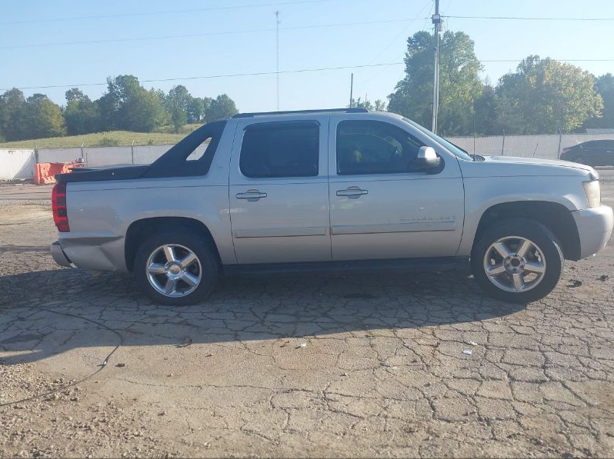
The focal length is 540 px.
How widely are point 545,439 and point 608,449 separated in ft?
1.03

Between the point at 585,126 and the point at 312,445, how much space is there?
7907cm

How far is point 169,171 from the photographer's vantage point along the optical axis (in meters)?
5.46

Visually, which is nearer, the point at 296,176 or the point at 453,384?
the point at 453,384

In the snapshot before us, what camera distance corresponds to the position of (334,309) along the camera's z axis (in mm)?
5341

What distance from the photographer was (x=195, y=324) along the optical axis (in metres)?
5.05

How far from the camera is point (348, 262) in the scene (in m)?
5.47

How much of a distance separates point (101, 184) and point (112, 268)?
88 cm

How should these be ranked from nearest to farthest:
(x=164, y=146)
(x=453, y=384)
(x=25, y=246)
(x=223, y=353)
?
(x=453, y=384) → (x=223, y=353) → (x=25, y=246) → (x=164, y=146)

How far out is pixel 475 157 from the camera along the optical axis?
5.77 meters

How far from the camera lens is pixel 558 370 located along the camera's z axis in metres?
3.85

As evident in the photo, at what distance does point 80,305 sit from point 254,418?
10.4 feet

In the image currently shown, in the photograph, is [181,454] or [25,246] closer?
[181,454]

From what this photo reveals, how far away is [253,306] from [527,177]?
2.99 m

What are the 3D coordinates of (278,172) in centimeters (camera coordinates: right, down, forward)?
(-29, -57, 537)

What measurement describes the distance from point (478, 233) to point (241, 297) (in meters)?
2.58

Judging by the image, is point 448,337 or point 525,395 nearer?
point 525,395

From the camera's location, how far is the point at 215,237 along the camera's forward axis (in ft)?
17.6

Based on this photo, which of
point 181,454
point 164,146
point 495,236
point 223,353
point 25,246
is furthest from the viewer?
point 164,146

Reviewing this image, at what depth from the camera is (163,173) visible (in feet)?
17.9

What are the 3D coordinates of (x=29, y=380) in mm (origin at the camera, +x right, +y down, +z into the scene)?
(-2045, 1118, 3977)

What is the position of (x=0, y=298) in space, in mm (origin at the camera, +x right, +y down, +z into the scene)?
(-3422, 773, 6018)

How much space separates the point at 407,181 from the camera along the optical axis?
5.23 meters
